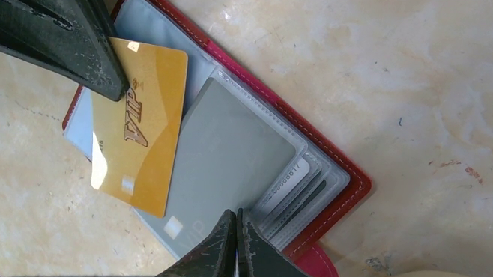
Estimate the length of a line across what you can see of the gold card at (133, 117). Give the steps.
True size ≈ 8.5 cm
Opposite edges: (119, 199), (147, 44)
Size in the image = √((147 − 119)² + (199 − 44)²) = 158 px
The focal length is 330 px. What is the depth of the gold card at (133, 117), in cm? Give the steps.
Distance = focal length × true size ÷ size in the image = 330 × 8.5 ÷ 158 = 17.8 cm
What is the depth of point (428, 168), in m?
0.133
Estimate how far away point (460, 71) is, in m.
0.123
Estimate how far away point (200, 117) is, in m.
0.151
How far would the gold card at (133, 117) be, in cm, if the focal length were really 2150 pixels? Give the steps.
Distance = focal length × true size ÷ size in the image = 2150 × 8.5 ÷ 158 = 115.7 cm
